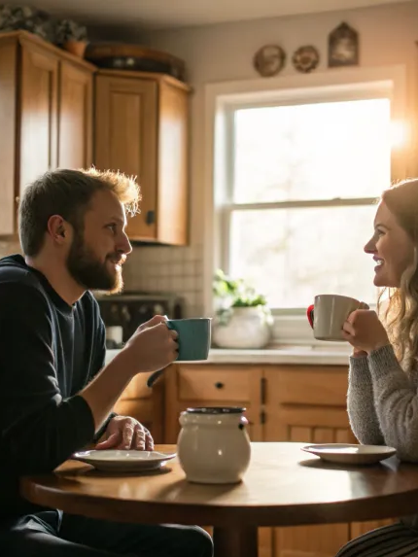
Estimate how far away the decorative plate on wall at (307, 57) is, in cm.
451.2
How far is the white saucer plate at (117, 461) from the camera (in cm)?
150.4
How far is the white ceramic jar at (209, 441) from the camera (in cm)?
137.3
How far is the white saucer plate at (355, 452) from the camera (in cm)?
157.9
